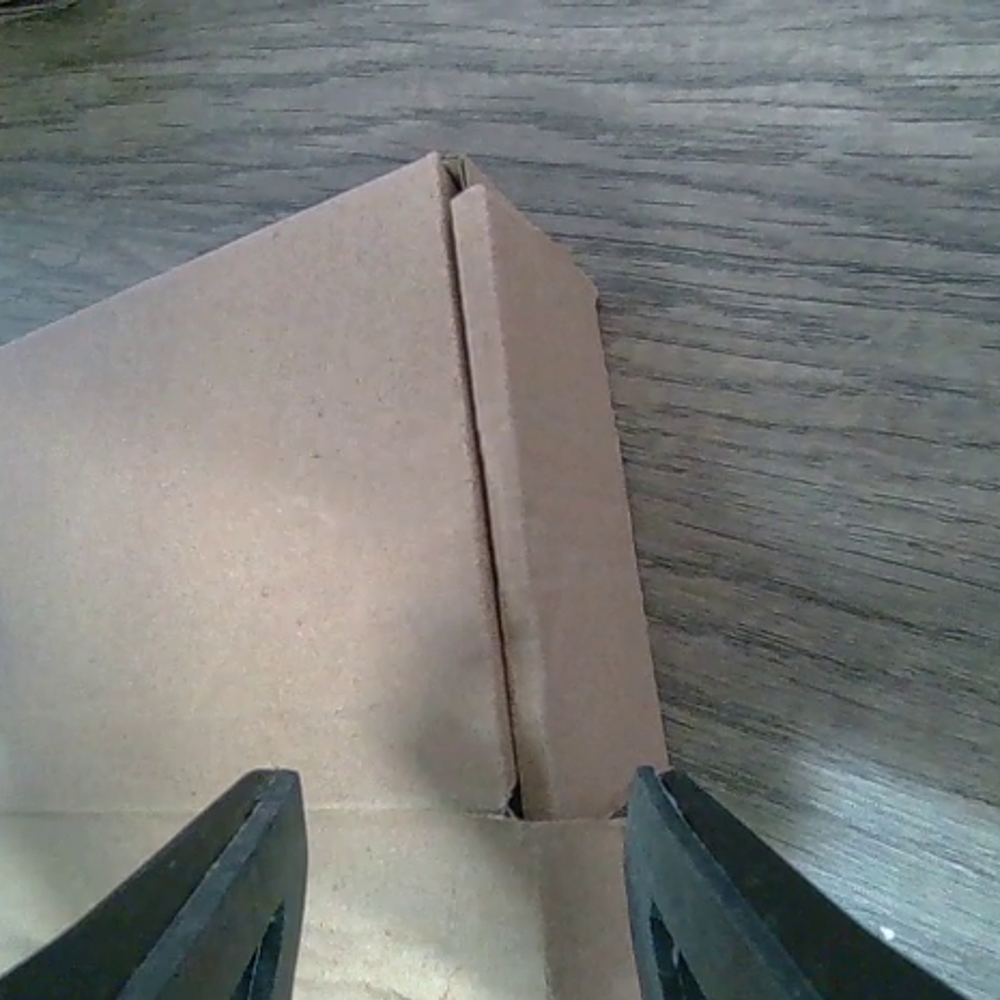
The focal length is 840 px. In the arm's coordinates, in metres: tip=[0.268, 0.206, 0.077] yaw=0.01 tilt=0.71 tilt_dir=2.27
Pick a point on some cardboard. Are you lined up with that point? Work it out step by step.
Cardboard: at (287, 506)
Going straight down, the gripper lands at: (505, 799)
Gap right in the picture ≈ -0.036 m
Gap up in the picture ≈ 0.038 m
Picture right, in the arm's axes = (cos(yaw), sin(yaw)) = (cos(0.01), sin(0.01)) = (1.000, 0.010)
Picture up, in the arm's axes = (-sin(yaw), cos(yaw)) = (-0.010, 1.000)
Move = gap right × picture right + gap up × picture up = -0.036 × (1.000, 0.010) + 0.038 × (-0.010, 1.000) = (-0.036, 0.038) m
New position = tip + move = (0.268, 0.206) + (-0.036, 0.038) = (0.232, 0.244) m
Distance to move = √((-0.036)² + 0.038²) = 0.052 m
Lined up (within 0.02 m)? 0.052 ≥ 0.02, so no
